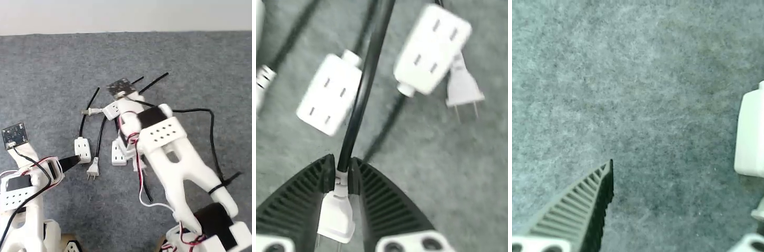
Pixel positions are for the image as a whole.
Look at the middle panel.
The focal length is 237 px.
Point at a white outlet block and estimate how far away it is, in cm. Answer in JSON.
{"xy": [328, 93], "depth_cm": 16.0}
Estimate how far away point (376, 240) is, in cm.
7.9
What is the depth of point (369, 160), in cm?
19.5
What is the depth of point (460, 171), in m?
0.199
